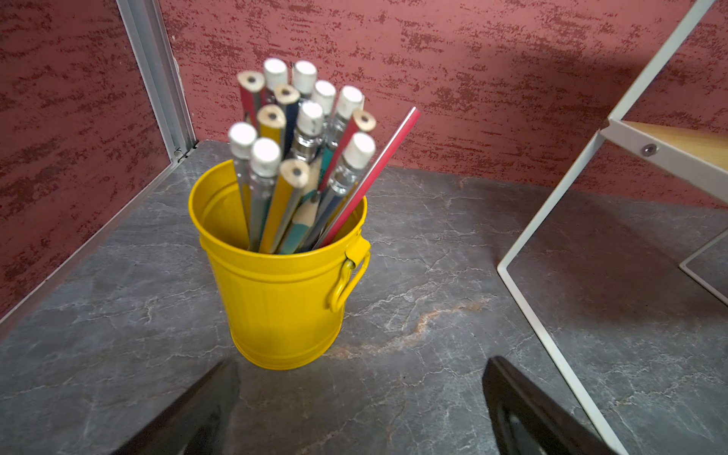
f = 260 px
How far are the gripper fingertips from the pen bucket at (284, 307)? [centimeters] Roughly 6.1 cm.
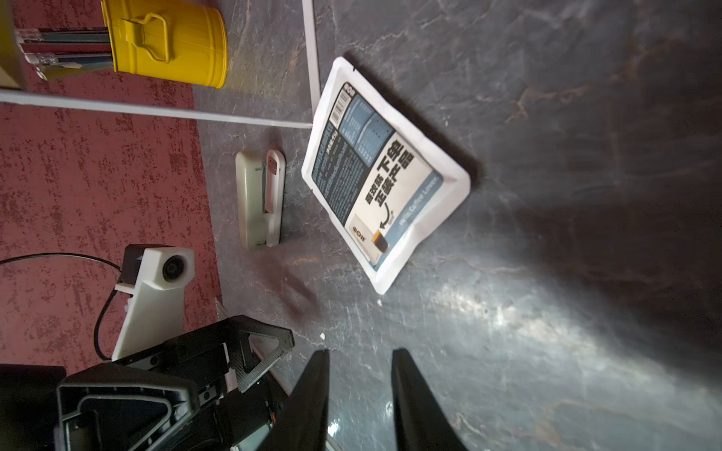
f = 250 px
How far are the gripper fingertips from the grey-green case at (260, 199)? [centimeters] Roughly 20.3 cm.
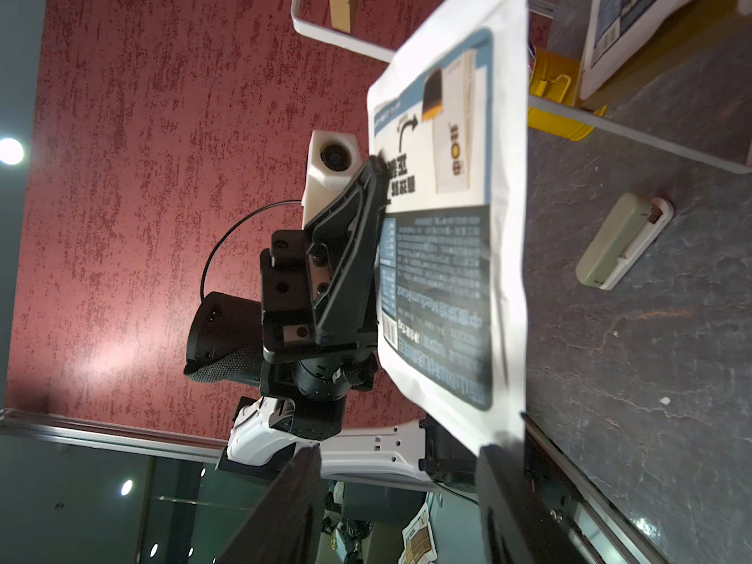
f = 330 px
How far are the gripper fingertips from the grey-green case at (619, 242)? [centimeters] Roughly 34.9 cm.
